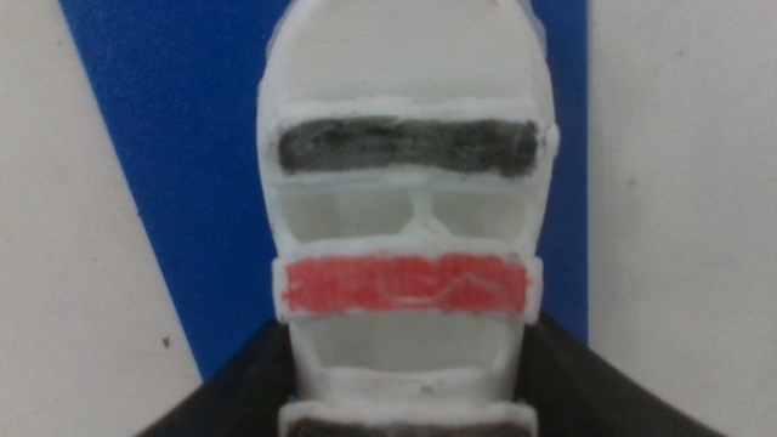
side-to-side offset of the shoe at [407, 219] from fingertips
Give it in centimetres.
0.2 to the left
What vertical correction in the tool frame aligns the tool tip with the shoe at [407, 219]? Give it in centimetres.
3.7 up
